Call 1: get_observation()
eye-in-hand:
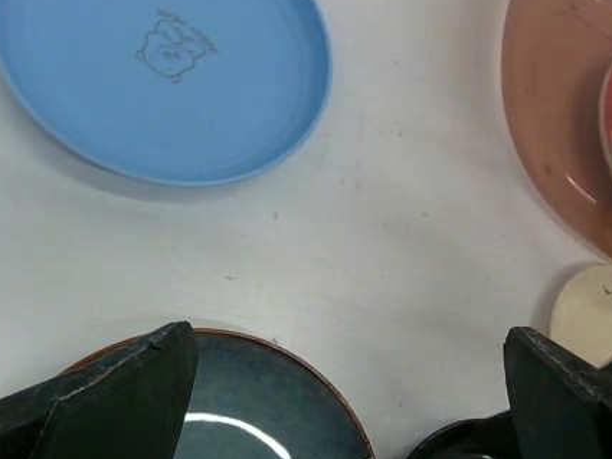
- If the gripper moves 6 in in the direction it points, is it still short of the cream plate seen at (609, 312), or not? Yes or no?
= yes
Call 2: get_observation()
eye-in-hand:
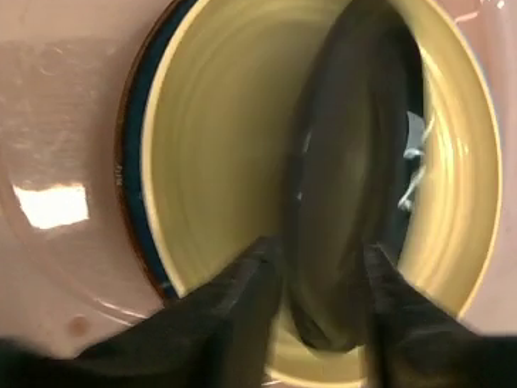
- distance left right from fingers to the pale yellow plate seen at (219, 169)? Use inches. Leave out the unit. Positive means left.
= 1.7
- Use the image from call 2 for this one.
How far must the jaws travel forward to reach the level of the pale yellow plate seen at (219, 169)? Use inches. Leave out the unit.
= 2.7
